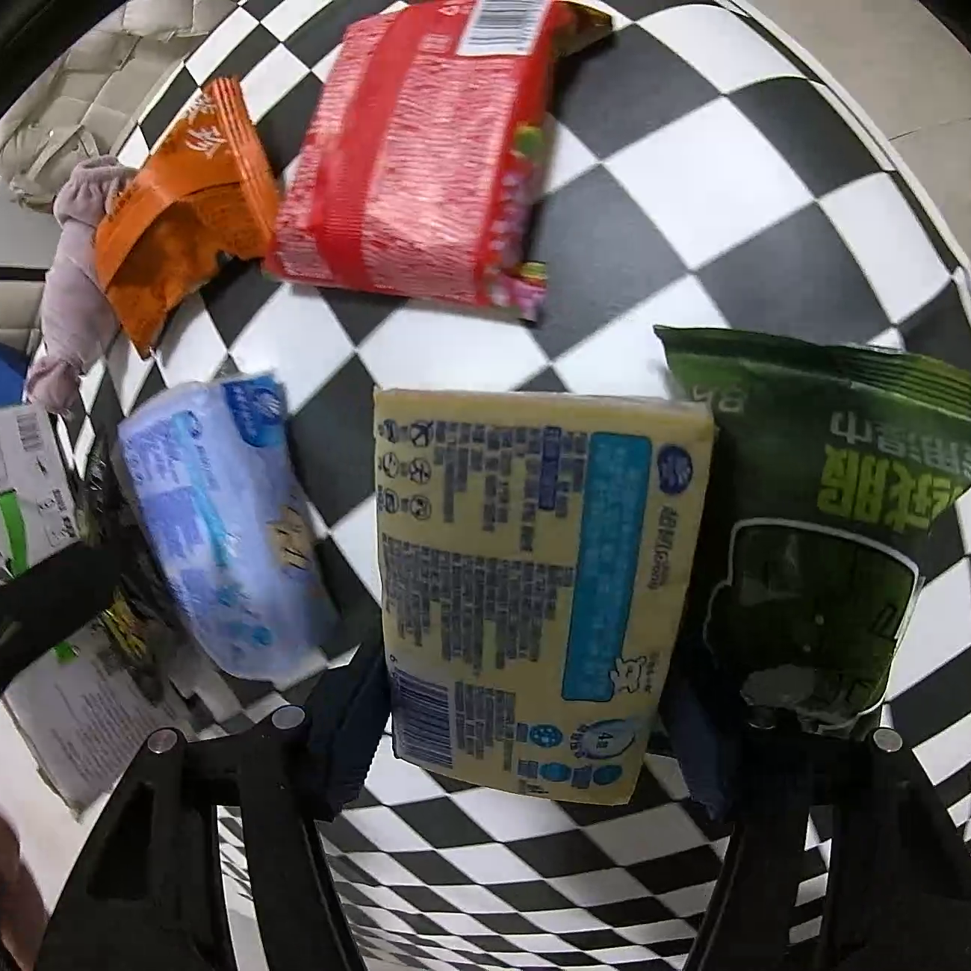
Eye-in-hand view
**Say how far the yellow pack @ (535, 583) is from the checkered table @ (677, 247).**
9.1 cm or so.

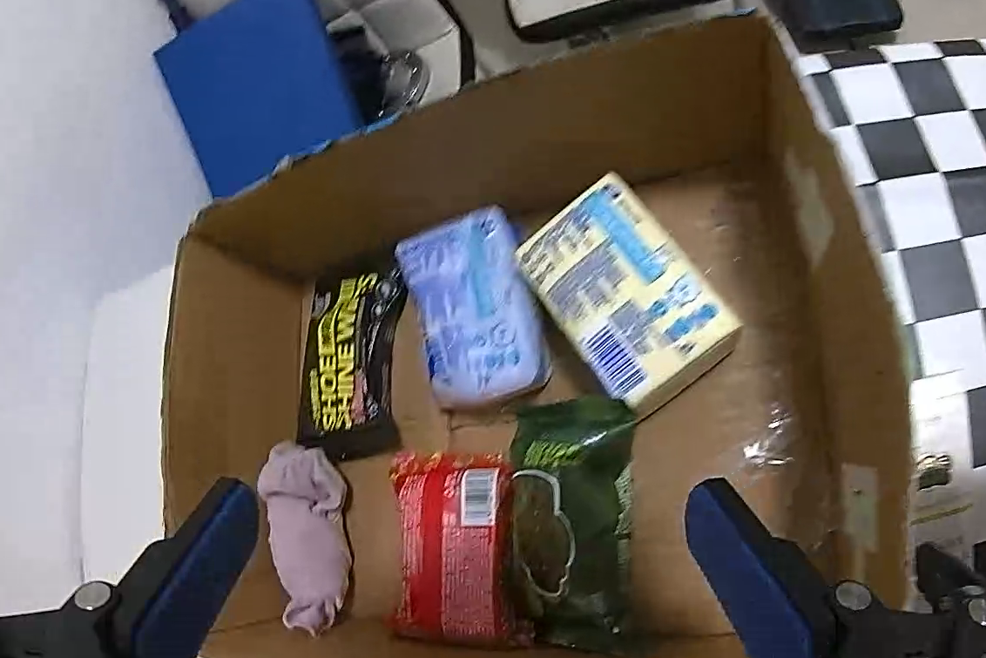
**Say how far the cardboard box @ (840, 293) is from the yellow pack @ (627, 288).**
9.1 cm or so.

